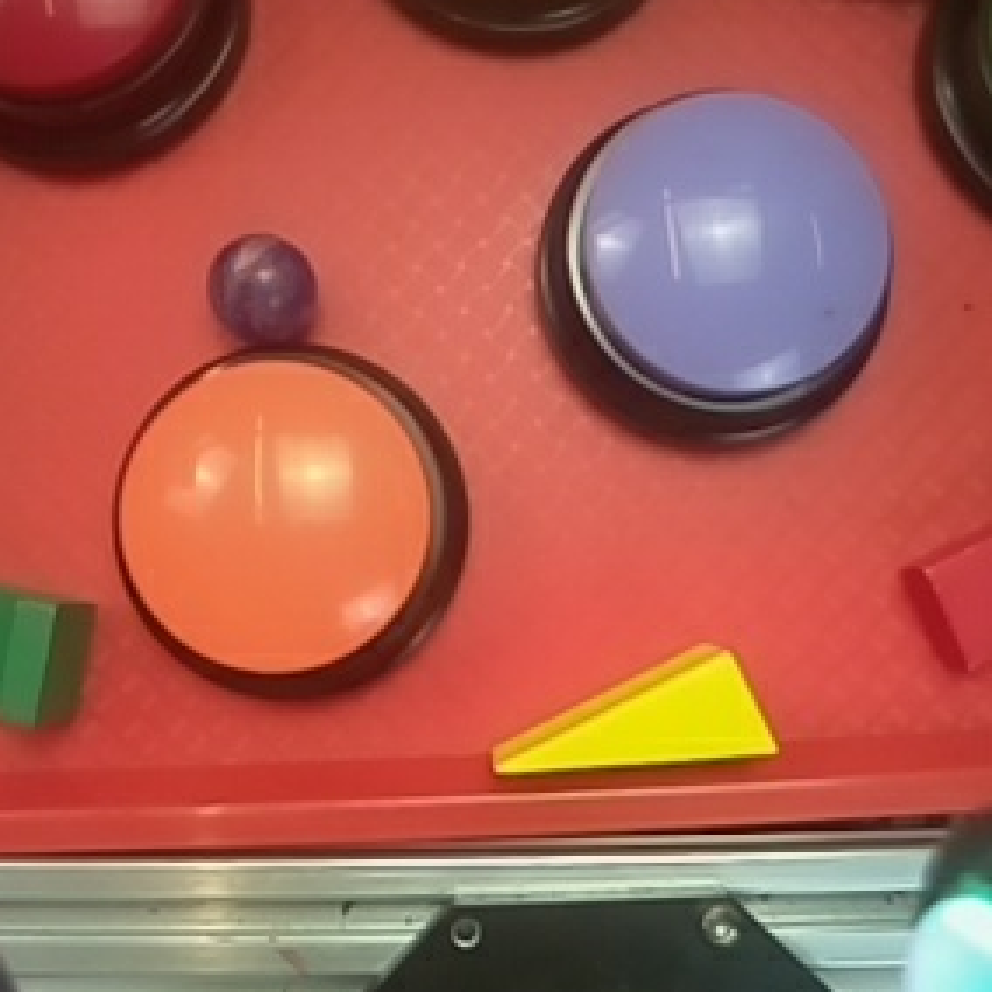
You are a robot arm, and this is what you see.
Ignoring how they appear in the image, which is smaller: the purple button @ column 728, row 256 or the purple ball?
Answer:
the purple ball
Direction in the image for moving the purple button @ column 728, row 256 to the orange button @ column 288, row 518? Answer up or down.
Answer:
down
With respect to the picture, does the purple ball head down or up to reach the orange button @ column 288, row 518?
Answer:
down
